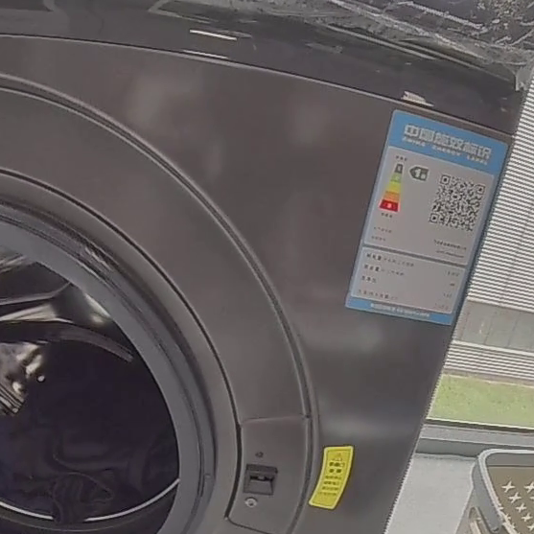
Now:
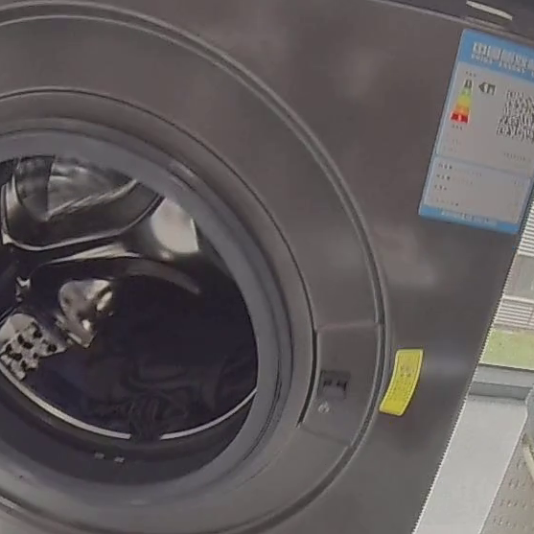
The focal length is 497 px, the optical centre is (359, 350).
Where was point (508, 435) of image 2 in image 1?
[455, 499]
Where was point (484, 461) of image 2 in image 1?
[432, 522]
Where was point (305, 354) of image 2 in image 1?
[229, 448]
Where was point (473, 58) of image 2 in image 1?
[404, 141]
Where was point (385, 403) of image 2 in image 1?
[316, 497]
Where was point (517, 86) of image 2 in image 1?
[451, 171]
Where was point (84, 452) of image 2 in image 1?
[7, 533]
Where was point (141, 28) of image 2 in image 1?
[51, 103]
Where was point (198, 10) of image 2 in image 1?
[111, 85]
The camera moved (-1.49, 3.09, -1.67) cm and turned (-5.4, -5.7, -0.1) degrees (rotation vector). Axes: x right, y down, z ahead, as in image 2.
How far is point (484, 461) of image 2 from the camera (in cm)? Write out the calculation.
In image 1: (432, 522)
Lens distortion: too large to triangulate
Depth ≈ 104.2 cm
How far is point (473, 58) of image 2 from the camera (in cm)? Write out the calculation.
In image 1: (404, 141)
Lens distortion: too large to triangulate
Depth ≈ 24.4 cm
